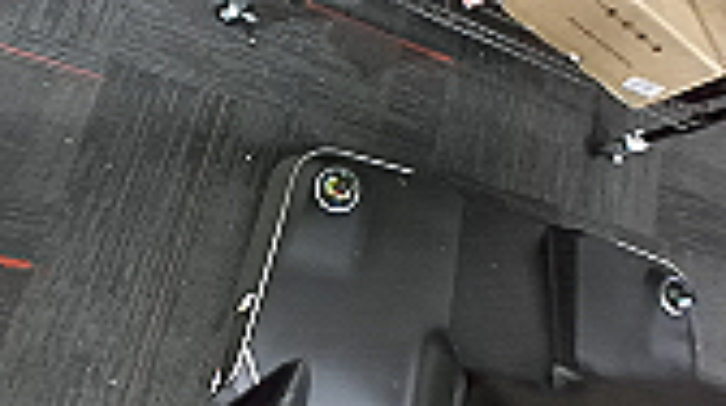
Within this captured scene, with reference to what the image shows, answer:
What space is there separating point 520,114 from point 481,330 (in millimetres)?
583

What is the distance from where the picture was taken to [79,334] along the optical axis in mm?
588

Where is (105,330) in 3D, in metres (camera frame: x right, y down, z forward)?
(-0.392, 0.181, 0.598)

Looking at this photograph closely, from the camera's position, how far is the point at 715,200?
3.415 feet

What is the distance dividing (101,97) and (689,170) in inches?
53.83

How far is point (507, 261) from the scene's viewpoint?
553 millimetres

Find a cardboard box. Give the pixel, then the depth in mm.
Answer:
[615, 36], 594 mm

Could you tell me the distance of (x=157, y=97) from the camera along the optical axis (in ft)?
2.15

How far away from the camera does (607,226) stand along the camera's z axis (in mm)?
928

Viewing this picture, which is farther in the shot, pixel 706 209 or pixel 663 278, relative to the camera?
pixel 706 209

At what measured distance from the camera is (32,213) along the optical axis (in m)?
0.58

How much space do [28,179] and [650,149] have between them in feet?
4.37

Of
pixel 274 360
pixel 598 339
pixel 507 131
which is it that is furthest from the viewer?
pixel 507 131

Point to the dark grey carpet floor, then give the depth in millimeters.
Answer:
[131,196], 628 millimeters

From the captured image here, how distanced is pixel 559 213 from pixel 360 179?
0.63 m

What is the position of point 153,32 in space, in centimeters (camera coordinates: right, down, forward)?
(-35.5, -31.5, 66.7)

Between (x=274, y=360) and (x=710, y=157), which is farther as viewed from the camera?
(x=710, y=157)

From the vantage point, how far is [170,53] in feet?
2.20

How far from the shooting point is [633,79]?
25.49 inches
